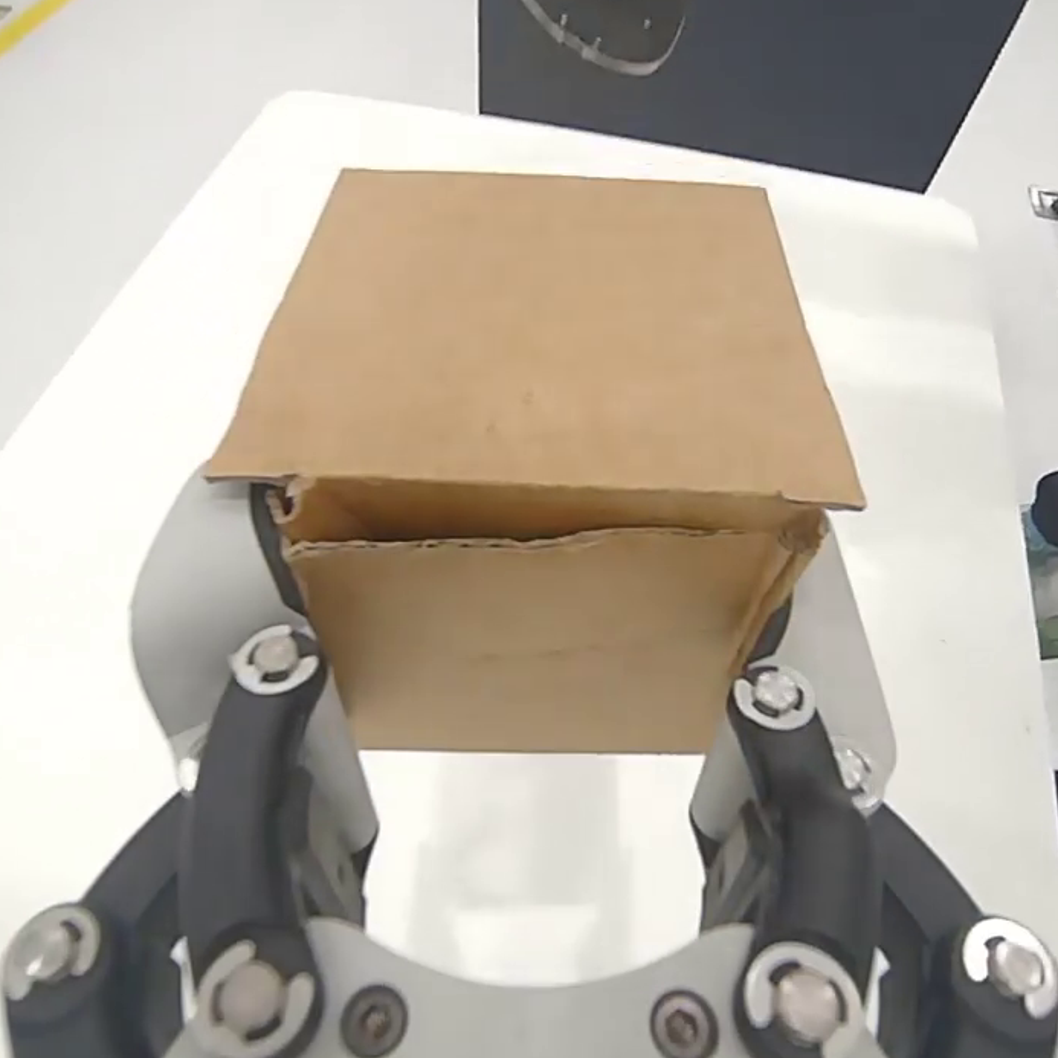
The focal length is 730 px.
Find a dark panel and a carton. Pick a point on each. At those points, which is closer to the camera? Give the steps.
Dark panel: at (739, 3), depth ≈ 98.0 cm
Carton: at (538, 341), depth ≈ 10.9 cm
Comparison: 10.9 < 98.0
Closer: carton
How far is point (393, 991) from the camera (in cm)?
6.0
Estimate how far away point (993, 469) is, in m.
0.443
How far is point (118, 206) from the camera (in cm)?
154.3
